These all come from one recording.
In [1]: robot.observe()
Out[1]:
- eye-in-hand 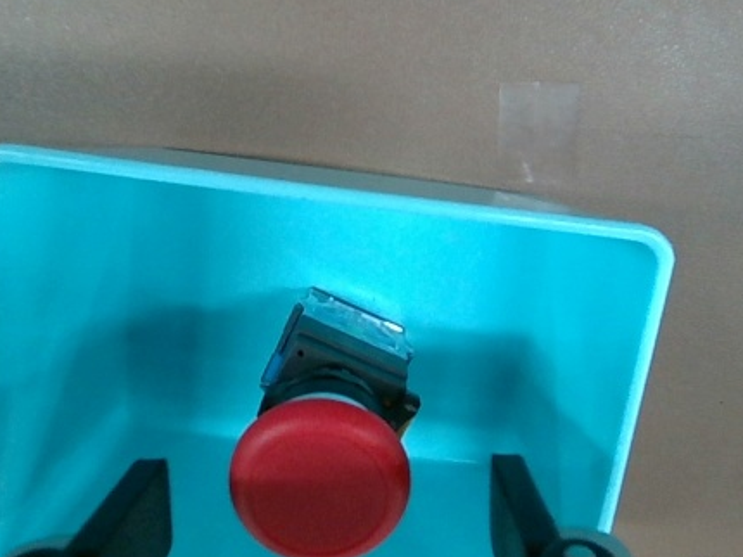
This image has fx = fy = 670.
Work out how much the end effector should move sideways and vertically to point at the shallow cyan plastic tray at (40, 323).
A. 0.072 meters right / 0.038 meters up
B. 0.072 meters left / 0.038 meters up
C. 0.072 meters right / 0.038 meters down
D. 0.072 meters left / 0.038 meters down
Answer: B.
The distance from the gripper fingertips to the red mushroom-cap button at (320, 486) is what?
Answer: 0.010 meters.
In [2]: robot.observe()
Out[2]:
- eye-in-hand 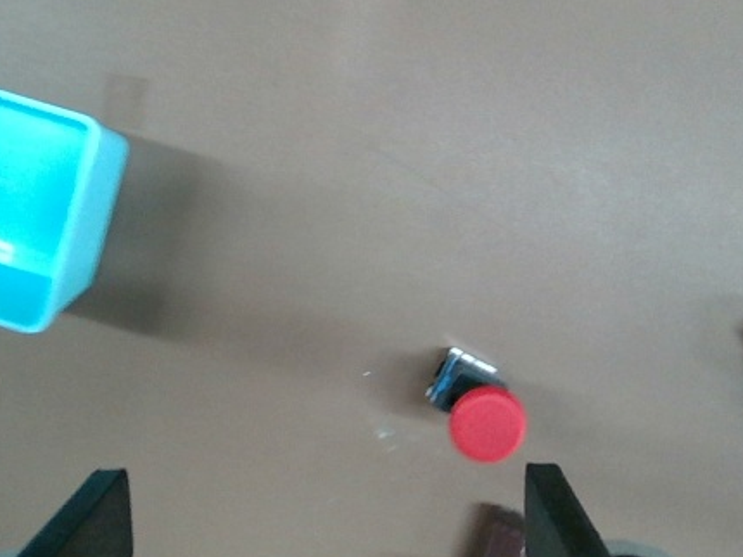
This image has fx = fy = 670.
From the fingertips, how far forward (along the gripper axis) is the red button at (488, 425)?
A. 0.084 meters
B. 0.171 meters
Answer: B.
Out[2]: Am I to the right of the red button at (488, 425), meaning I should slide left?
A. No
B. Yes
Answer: A.
